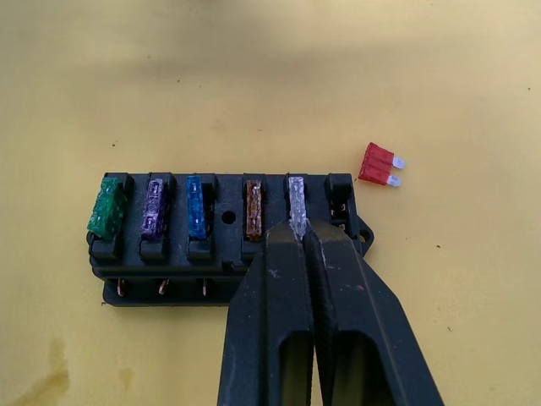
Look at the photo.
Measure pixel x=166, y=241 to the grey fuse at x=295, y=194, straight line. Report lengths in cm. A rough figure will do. roughly 5 cm
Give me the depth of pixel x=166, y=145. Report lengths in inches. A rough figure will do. roughly 6 in
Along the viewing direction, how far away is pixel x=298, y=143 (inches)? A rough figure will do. roughly 7 in
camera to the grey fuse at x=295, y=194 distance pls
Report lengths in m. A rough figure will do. roughly 0.12 m
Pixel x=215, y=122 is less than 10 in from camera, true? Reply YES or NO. YES
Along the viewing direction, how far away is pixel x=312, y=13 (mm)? roughly 209 mm
